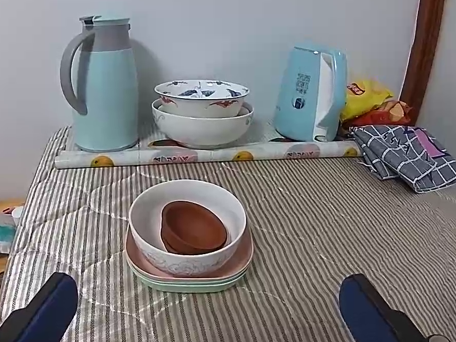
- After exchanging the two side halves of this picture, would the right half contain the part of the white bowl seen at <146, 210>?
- yes
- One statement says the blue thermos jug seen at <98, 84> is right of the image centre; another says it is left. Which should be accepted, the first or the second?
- the second
